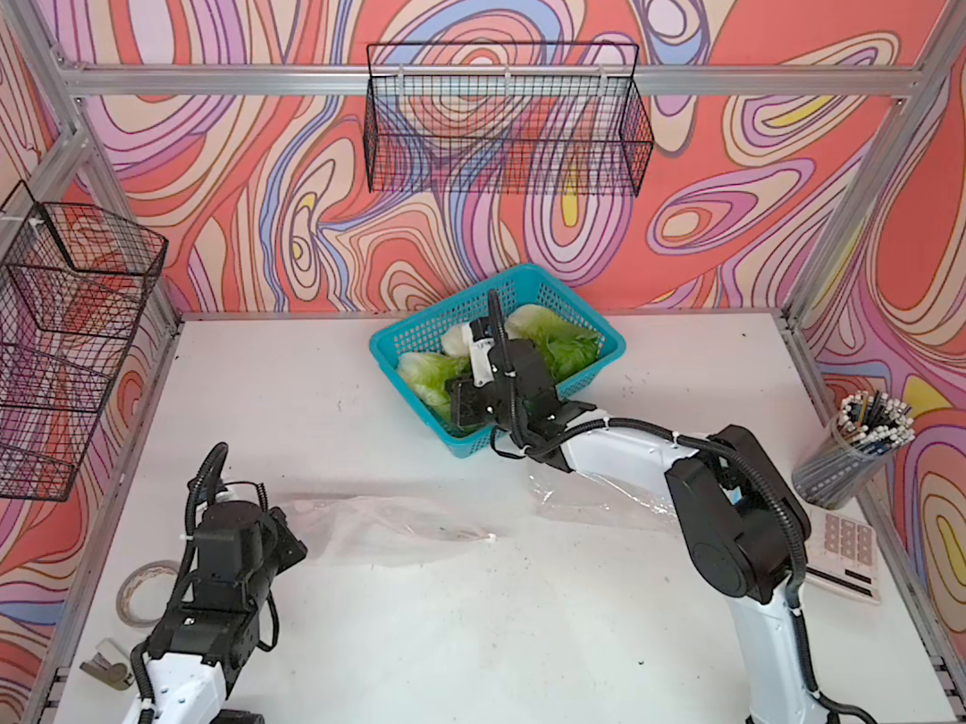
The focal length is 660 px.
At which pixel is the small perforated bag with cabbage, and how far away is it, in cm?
(382, 529), 75.6 cm
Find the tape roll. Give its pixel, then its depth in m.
(139, 570), 0.887 m
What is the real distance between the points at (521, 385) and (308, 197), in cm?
53.7
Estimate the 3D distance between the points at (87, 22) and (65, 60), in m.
0.06
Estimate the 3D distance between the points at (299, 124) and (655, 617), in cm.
86.6
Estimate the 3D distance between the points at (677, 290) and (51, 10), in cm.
106.5
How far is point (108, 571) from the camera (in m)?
0.91
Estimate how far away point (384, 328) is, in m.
1.06
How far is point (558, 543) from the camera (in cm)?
93.6
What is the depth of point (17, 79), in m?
0.84
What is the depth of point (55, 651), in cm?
89.4
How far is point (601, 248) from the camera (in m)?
1.16
